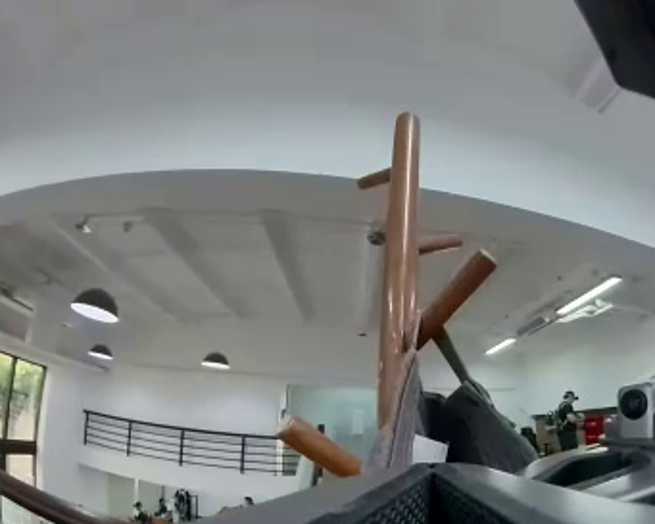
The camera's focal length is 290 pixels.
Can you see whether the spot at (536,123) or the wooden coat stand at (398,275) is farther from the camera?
The spot at (536,123) is further.
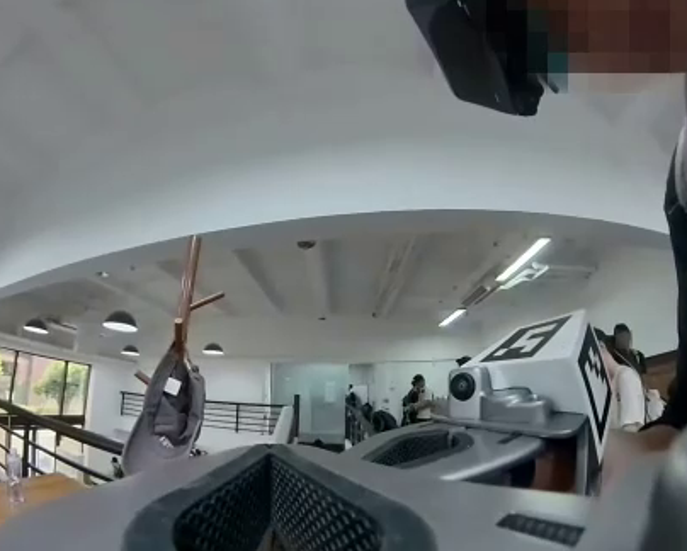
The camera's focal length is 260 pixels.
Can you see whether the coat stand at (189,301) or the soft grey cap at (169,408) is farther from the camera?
The coat stand is further.
